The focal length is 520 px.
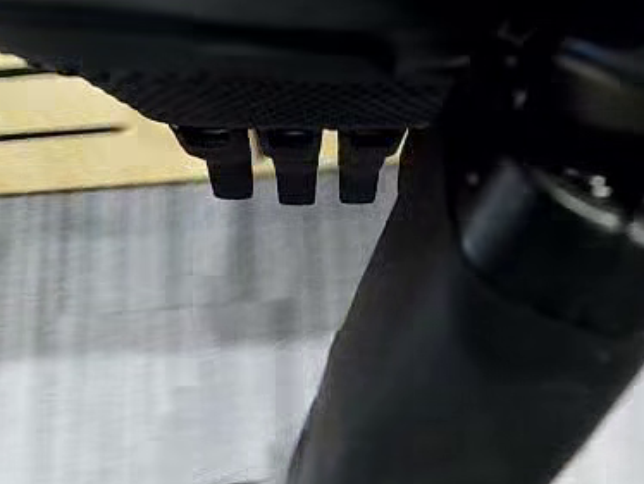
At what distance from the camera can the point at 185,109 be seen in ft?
0.272

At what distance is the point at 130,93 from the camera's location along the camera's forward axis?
79mm

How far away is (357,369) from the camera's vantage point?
69 mm

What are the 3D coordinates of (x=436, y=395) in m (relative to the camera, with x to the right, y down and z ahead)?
(0.014, 0.018, 0.060)

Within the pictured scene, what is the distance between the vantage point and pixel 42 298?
2.179ft

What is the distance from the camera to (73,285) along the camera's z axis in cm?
66.8

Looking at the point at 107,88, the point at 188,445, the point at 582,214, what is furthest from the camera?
the point at 188,445

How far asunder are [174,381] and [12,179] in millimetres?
305

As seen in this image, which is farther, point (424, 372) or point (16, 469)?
point (16, 469)

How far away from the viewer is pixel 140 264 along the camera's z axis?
67.2cm

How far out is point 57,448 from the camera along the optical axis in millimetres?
606

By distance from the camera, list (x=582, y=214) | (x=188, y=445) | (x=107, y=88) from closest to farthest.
(x=582, y=214)
(x=107, y=88)
(x=188, y=445)

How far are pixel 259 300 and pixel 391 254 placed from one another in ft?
1.958

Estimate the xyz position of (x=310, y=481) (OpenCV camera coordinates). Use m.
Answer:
(-0.002, 0.038, 0.081)

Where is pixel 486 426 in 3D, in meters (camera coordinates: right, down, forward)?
(0.019, 0.022, 0.059)

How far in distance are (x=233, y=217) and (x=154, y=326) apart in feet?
0.554

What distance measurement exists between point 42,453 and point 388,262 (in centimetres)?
68.2

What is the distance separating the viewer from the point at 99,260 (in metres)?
0.676

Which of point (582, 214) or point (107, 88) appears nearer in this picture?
point (582, 214)

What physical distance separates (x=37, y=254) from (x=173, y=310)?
198 mm

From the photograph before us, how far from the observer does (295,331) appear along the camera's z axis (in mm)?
637

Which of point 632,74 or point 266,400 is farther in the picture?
point 266,400
